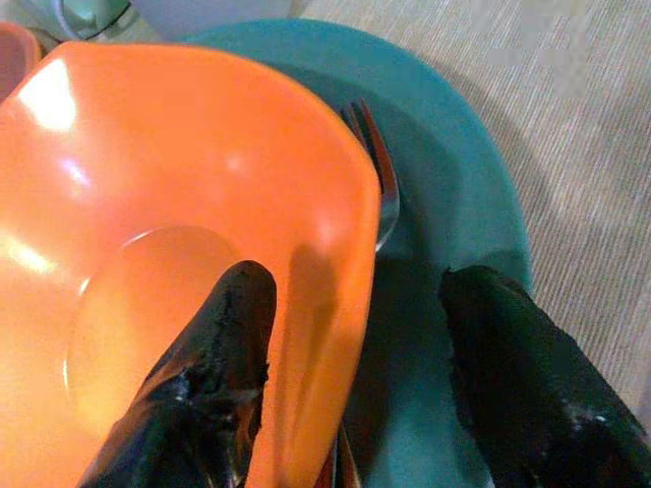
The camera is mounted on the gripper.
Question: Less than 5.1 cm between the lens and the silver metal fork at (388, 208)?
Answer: No

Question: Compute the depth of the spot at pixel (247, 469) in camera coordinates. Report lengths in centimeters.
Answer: 6.8 cm

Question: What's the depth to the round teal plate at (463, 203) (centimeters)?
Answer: 11.9 cm

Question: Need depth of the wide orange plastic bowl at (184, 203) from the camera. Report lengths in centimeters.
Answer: 16.1 cm

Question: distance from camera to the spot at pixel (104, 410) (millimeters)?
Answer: 148 mm

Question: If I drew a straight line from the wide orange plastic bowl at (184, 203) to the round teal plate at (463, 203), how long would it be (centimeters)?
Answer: 10.4 cm

